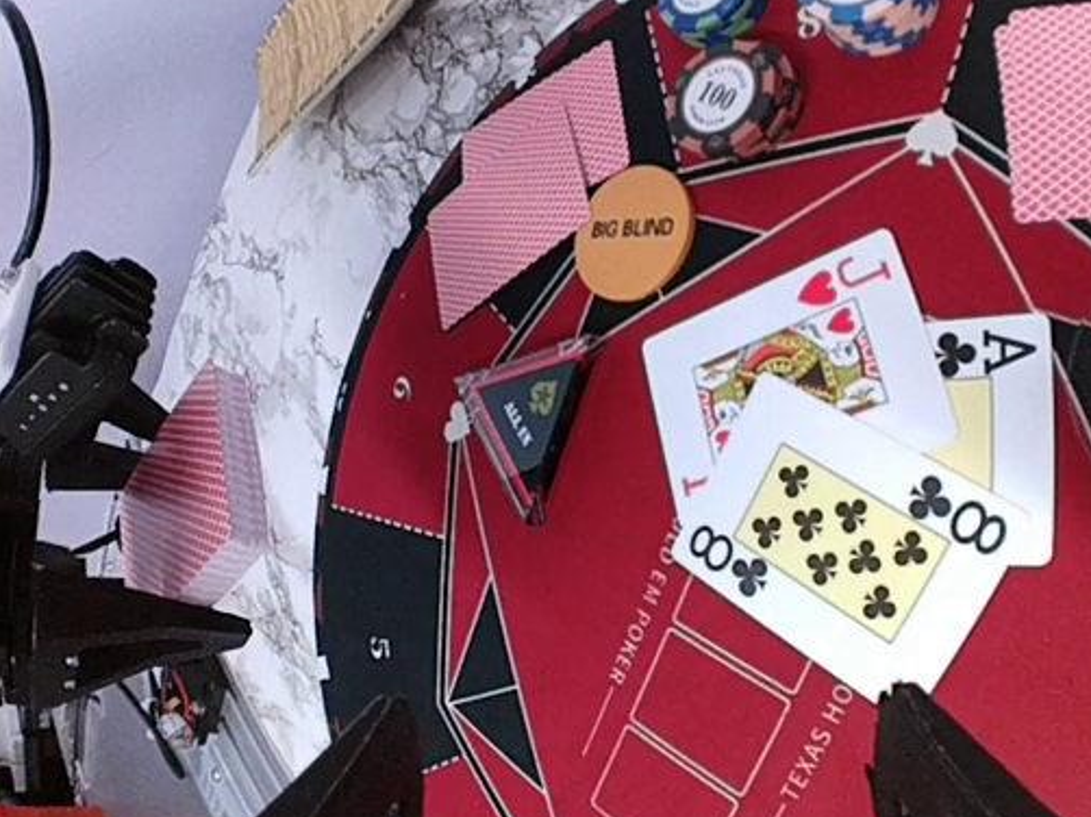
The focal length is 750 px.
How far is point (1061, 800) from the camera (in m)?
0.142
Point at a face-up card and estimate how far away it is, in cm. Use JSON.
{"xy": [839, 535], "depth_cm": 19.4}
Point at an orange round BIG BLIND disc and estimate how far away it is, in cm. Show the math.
Location: (637, 240)
Endpoints: (610, 298), (663, 169)
Size in the image = sqrt((663 - 610)^2 + (298 - 169)^2) = 139 px
Actual size: about 4.8 cm
Distance from the camera = focal length * actual size / size in the image = 750 * 4.8 / 139 = 25.9 cm
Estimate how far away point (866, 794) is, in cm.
17.2
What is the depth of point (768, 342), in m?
0.218
